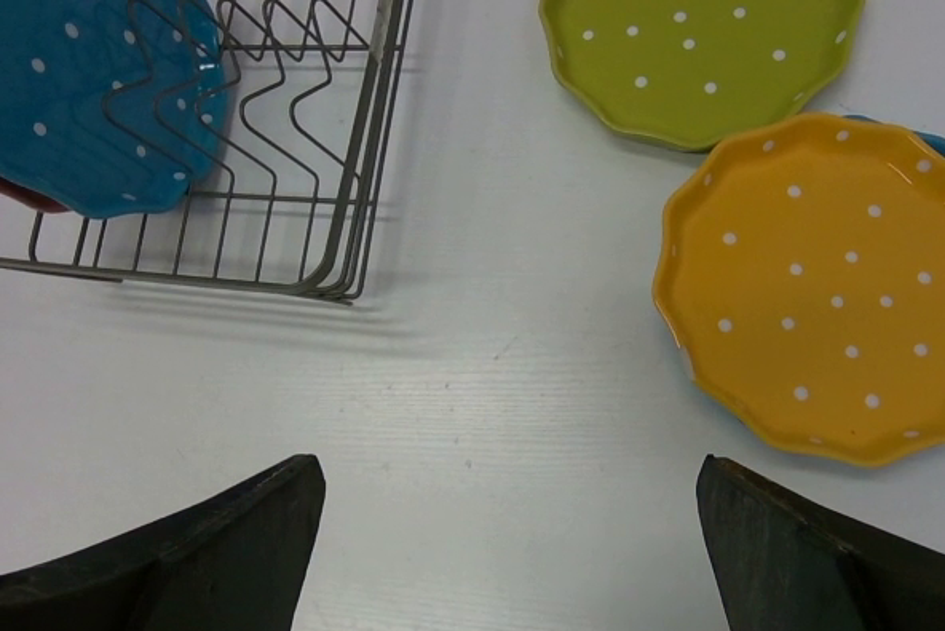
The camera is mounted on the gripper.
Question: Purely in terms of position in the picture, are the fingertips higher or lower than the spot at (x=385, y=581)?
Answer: Higher

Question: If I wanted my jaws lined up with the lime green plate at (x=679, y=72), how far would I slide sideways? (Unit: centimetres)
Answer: Right: 10.7cm

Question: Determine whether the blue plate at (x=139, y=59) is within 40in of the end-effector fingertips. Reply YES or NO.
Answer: YES

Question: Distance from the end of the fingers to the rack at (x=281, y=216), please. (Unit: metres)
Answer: 0.339m

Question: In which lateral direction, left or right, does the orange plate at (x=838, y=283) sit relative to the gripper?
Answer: Right

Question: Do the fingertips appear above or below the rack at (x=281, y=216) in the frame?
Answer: Below

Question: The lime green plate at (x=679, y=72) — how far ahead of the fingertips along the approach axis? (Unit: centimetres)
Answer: 32.3cm

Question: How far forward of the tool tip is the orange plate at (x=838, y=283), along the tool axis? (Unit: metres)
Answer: 0.181m

